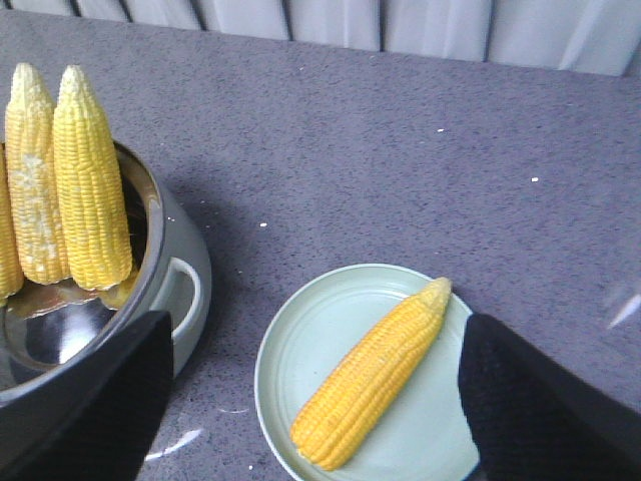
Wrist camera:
Which horizontal and vertical shift centers the end effector on the light green plate?
0.079 metres right and 0.226 metres down
How much does the wrist need to advance for the fingertips to be even with the light green plate?
roughly 0.200 metres
